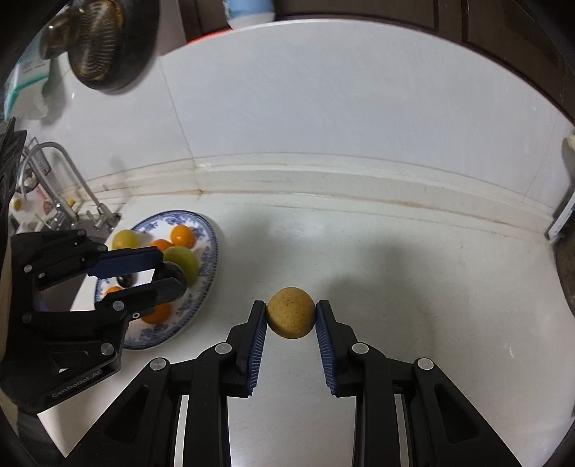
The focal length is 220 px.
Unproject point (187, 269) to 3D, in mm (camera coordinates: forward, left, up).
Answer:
(223, 113, -25)

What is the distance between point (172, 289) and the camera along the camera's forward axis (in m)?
0.13

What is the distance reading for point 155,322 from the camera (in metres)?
0.20

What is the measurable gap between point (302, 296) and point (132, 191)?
474 millimetres

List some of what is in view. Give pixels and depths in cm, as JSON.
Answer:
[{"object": "faucet", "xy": [106, 215], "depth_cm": 34.2}, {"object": "speckled yellow-brown fruit", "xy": [291, 313], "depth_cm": 10.8}]

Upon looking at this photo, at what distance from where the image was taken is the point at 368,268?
0.793ft

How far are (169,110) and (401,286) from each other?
396 mm

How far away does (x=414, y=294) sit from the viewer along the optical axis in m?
0.21

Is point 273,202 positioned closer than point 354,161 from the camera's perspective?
No

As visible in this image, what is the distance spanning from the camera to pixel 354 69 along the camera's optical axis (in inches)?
7.09

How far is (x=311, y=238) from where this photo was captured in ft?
0.91

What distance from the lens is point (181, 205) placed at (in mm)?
349

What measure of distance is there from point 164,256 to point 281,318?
0.18 meters

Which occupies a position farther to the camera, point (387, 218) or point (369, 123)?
point (387, 218)

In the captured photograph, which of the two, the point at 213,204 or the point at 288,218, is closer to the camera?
the point at 288,218

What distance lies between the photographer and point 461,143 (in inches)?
8.15

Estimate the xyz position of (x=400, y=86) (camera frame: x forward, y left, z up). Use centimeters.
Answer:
(18.0, -12.5, 18.3)

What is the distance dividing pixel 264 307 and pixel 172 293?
69mm
